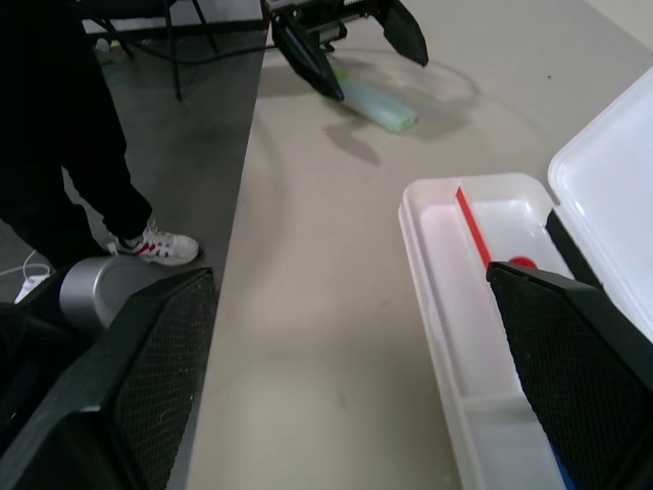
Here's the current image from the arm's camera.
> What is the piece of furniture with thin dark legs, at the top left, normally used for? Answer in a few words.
Sitting on
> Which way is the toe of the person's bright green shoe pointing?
The shoe is white and red, not green; its toe points right.
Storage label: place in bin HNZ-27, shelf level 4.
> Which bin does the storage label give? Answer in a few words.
Bin HNZ-27
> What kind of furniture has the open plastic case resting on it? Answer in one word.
Table
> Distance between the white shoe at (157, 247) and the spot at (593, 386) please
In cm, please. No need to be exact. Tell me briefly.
Around 105 cm, point to point.
